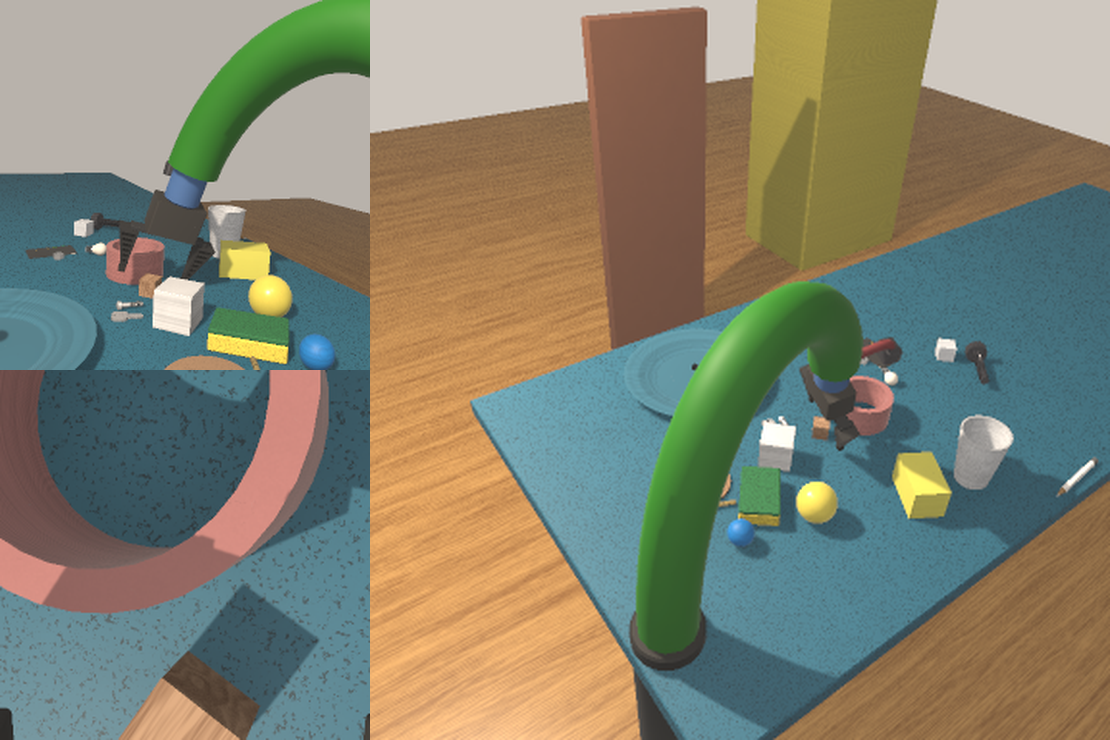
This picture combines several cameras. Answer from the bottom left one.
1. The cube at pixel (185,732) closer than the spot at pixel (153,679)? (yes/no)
yes
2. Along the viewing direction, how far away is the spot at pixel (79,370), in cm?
17.3 cm
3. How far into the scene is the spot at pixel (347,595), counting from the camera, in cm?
15.9 cm
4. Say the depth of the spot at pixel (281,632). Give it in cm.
16.5 cm
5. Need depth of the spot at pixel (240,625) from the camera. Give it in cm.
16.8 cm
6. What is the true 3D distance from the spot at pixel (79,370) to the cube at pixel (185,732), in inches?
4.1 in
